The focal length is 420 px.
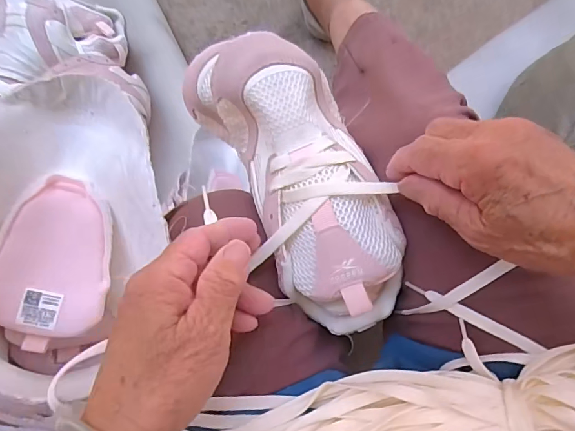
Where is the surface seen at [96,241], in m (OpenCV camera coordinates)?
(-0.134, 0.019, 0.307)

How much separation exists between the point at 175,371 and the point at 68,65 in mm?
513

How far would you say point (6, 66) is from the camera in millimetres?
585

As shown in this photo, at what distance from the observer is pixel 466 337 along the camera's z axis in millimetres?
270

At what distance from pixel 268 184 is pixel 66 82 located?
15.2 centimetres

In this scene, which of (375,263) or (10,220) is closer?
(375,263)

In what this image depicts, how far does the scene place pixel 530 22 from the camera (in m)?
0.637

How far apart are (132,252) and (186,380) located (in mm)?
149

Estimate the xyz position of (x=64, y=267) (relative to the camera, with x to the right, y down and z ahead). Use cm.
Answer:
(-15.6, 3.6, 30.5)

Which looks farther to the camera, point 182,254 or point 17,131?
point 17,131

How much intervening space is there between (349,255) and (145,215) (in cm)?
14.1

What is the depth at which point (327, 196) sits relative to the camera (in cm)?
26.4

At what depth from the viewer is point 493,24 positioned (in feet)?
2.126

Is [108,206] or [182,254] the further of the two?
[108,206]

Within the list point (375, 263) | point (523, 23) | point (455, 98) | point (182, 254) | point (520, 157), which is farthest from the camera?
point (523, 23)

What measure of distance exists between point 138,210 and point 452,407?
23.5 cm

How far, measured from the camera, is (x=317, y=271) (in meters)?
0.272

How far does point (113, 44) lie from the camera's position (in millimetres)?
609

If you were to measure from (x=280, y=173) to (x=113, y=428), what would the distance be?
0.542 feet

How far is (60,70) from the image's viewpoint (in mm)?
556

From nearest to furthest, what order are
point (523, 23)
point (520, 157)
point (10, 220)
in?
point (520, 157) < point (10, 220) < point (523, 23)

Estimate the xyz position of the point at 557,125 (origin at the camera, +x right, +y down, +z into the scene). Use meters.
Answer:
(0.324, -0.108, 0.477)

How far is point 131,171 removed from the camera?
28.9cm
